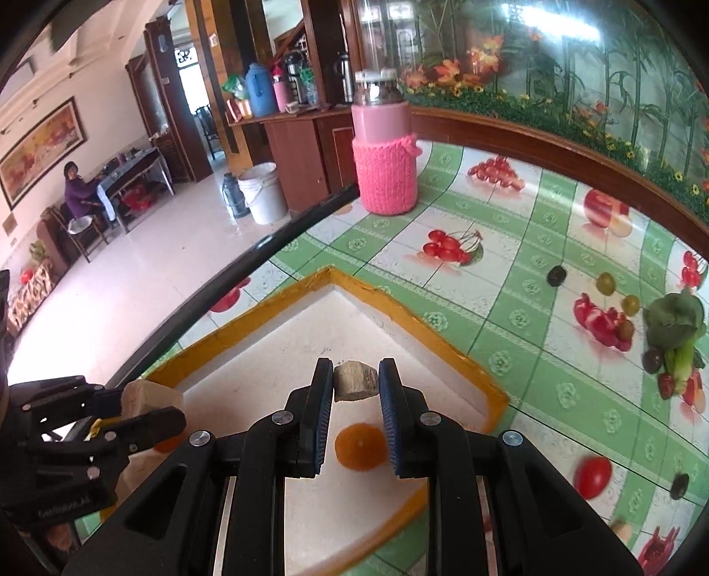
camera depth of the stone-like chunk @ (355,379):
4.5 inches
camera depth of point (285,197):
65.9 inches
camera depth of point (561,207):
11.5 inches
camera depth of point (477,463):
2.5 inches
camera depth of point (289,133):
48.4 inches
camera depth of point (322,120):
43.1 inches
